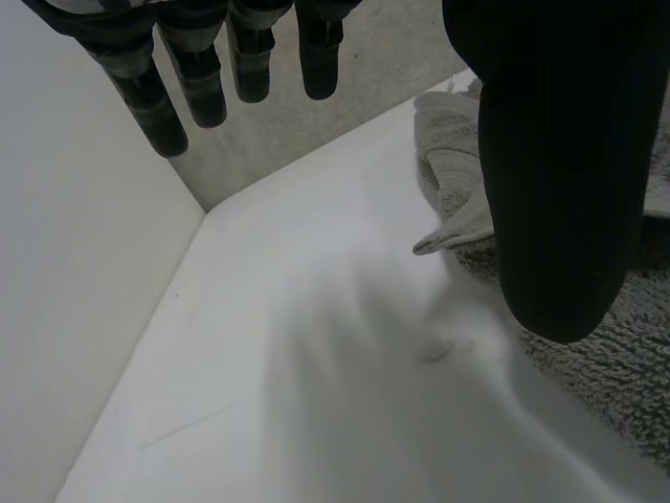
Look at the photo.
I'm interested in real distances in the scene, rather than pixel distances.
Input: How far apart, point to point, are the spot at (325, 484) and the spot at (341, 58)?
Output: roughly 636 mm
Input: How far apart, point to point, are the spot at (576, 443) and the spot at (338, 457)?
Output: roughly 92 mm
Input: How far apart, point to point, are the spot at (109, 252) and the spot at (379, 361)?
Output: roughly 341 mm
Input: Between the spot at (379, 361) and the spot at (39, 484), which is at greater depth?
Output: My answer is the spot at (39, 484).
